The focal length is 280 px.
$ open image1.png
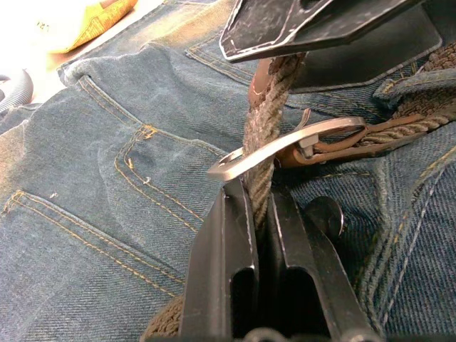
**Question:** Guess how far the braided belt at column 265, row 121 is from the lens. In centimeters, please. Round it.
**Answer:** 8

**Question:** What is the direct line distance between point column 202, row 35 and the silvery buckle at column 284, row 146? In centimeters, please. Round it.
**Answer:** 24

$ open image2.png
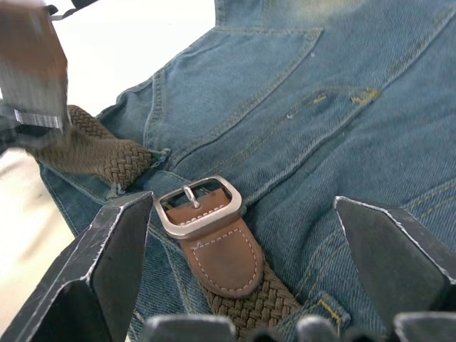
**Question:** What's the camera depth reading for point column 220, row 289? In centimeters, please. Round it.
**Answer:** 12

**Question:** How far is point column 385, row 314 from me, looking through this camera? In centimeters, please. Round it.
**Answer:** 7

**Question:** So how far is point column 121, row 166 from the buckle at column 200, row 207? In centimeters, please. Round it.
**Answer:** 7

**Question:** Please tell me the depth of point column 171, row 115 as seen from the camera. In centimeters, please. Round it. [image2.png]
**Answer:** 25

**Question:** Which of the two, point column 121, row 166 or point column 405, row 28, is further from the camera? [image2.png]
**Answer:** point column 405, row 28

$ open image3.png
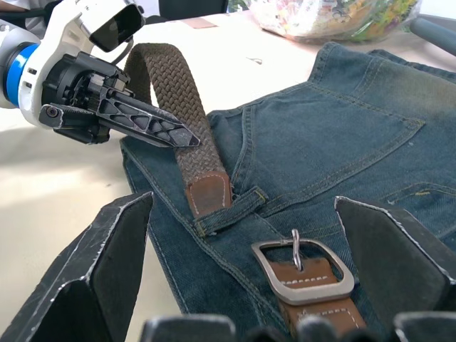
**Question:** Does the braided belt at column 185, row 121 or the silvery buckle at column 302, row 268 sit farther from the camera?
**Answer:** braided belt

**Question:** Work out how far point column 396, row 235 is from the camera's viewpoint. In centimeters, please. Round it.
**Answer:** 7

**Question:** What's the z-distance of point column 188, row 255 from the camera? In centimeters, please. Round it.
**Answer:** 16

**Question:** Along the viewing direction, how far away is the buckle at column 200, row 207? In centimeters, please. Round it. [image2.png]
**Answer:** 15

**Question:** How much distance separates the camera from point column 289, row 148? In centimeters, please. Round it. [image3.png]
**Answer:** 25

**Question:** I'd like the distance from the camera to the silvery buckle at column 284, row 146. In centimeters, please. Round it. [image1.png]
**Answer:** 8

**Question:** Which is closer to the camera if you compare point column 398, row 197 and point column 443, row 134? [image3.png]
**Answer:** point column 398, row 197

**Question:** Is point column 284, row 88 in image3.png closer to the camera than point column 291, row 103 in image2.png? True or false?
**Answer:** false

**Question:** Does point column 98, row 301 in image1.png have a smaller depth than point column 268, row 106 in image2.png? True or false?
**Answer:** true

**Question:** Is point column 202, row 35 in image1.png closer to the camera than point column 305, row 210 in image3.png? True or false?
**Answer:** false

